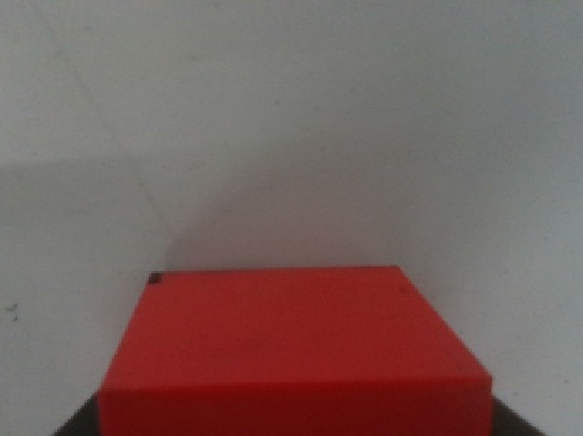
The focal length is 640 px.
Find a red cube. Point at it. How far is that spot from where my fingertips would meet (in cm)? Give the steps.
Where the fingertips would meet: pixel (290, 413), depth ≈ 11.9 cm
Red cube: pixel (296, 389), depth ≈ 8.5 cm
Ahead = object depth - fingertip depth = 8.5 - 11.9 = -3.4 cm
Right of the fingertips ≈ 0.0 cm
Down from the fingertips ≈ -1.1 cm
Straight-line distance = √(ahead² + right² + down²) = √((-3.4)² + 0.0² + (-1.1)²) = 3.6 cm
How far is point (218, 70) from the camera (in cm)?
12.4
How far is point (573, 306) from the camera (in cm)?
14.1
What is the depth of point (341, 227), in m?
0.132
